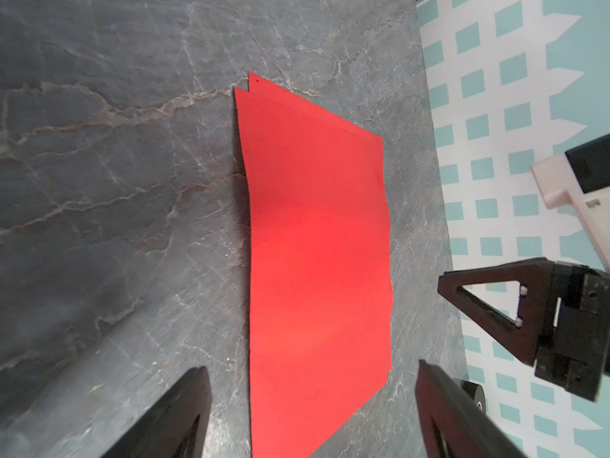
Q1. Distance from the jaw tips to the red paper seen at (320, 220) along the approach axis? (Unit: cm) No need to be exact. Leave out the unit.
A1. 12

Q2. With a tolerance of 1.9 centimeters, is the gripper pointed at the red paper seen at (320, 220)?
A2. yes

